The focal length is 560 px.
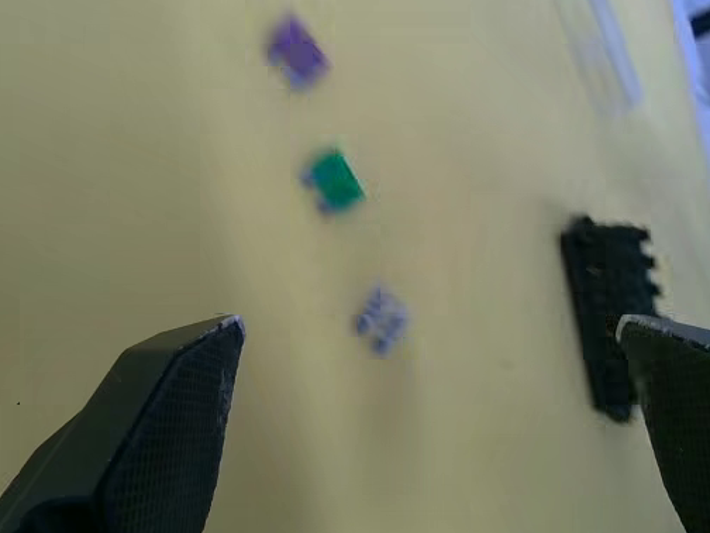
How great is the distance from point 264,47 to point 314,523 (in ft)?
0.456

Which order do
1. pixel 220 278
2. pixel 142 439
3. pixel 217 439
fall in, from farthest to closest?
pixel 220 278
pixel 217 439
pixel 142 439

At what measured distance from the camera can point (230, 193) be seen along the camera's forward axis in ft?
0.504

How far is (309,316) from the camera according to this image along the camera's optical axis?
16.0 cm

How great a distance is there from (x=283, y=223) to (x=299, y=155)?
2.4 cm

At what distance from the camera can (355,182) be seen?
0.579ft

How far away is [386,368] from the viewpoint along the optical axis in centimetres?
17.7

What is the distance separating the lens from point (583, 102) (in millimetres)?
364

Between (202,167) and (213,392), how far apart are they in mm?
81

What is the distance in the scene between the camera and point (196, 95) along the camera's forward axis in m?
0.154

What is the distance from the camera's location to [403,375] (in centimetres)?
18.1

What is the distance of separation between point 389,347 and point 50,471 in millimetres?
129

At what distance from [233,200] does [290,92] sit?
1.81 inches

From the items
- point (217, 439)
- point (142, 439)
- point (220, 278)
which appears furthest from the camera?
point (220, 278)

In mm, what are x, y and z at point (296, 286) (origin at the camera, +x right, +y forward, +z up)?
(-17, 160, -6)

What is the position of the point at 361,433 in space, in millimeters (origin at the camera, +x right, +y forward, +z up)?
(2, 162, -50)

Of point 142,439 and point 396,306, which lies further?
point 396,306

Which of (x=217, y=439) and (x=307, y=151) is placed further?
(x=307, y=151)

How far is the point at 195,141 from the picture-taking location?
0.150 metres

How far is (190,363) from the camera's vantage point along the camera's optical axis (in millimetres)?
77

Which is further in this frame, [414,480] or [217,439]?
[414,480]

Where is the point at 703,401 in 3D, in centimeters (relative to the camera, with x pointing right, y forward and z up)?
(4.8, 7.3, -1.8)
